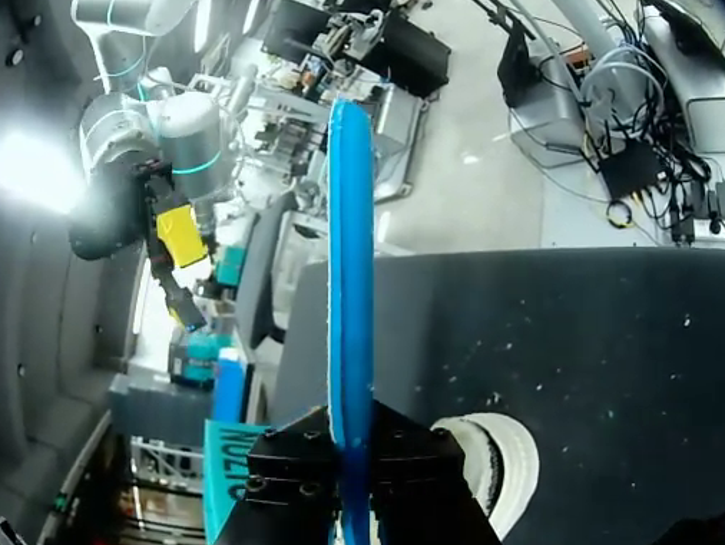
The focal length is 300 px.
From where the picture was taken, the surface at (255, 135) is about 3336 millimeters away.
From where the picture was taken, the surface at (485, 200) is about 1216 millimeters away.
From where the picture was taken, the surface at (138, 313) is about 4170 millimeters away.
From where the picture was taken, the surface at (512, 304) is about 197 millimeters away.
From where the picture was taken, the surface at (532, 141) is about 743 millimeters away.
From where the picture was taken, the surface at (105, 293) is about 3745 millimeters away.
